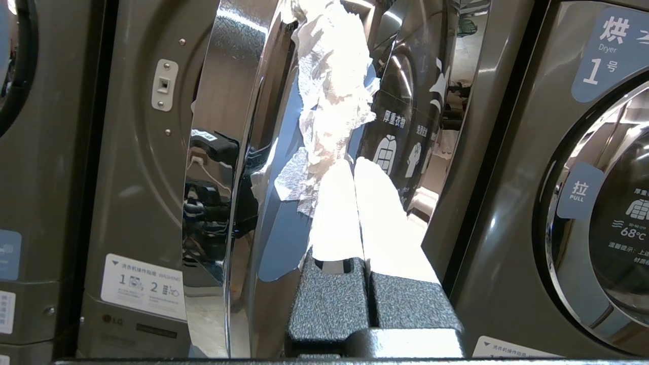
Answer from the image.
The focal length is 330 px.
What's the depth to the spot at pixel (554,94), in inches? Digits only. 21.7
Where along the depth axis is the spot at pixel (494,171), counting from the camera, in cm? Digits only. 60.1
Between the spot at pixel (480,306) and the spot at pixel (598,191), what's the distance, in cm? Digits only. 28.3
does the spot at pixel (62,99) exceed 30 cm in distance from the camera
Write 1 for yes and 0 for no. 1
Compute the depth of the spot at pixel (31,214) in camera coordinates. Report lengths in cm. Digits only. 57.8
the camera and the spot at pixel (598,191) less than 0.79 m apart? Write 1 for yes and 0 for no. 1
